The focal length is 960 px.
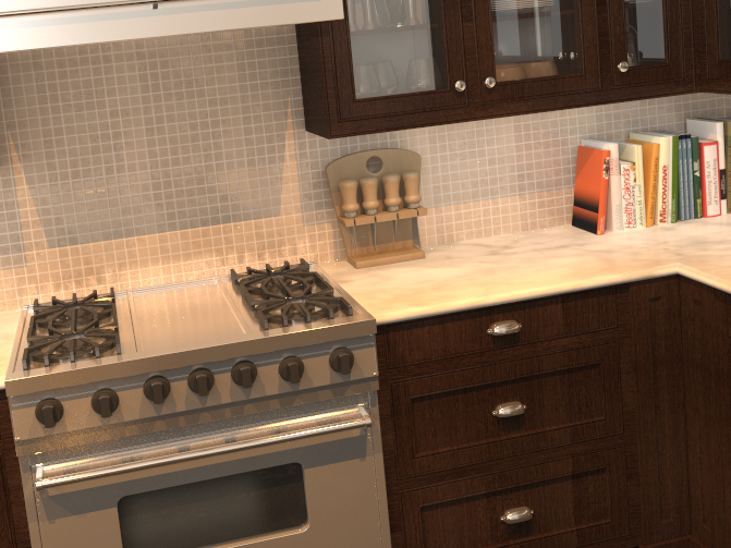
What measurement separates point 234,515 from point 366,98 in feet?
3.88

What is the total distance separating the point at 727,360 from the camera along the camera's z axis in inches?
104

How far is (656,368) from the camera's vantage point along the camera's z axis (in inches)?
111

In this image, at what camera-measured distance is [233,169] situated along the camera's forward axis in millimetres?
2958

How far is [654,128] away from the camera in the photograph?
131 inches

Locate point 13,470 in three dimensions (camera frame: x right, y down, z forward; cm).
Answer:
(-86, 47, 237)

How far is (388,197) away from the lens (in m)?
3.00

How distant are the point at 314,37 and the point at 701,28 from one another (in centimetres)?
121

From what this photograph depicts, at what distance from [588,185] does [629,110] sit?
338 millimetres

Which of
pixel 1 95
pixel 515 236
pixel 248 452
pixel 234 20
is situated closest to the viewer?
pixel 234 20

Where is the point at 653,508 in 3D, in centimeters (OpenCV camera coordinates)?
(82, 66, 291)

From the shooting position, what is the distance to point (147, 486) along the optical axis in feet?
8.06

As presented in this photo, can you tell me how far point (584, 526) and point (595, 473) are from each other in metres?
0.15

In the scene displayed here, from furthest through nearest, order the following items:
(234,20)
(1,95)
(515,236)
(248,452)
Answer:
(515,236) → (1,95) → (248,452) → (234,20)

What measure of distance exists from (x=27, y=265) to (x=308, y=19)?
1.18 meters

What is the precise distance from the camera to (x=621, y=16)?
2.88m

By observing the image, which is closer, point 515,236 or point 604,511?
point 604,511

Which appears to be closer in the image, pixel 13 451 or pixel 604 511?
pixel 13 451

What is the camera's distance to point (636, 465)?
9.42ft

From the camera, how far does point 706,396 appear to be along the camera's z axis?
2.75 metres

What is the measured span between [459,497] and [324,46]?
1.30 meters

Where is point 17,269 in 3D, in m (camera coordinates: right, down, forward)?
(-1.04, -0.01, 2.84)
